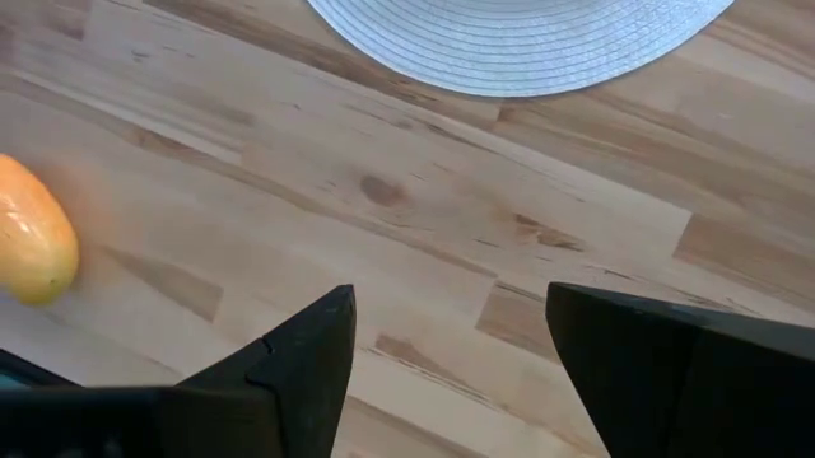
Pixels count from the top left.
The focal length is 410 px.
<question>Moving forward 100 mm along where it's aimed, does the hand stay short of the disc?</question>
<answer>Yes.</answer>
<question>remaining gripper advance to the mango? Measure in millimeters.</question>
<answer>177</answer>
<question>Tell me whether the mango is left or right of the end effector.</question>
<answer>left</answer>
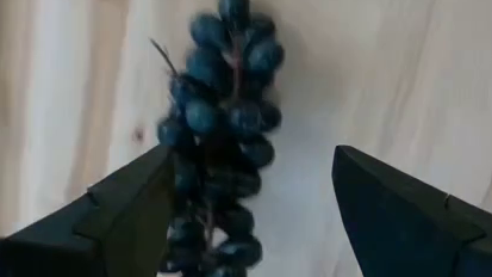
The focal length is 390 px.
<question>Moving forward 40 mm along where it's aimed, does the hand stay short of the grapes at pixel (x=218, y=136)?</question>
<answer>Yes.</answer>
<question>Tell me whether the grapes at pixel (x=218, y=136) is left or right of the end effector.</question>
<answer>left</answer>
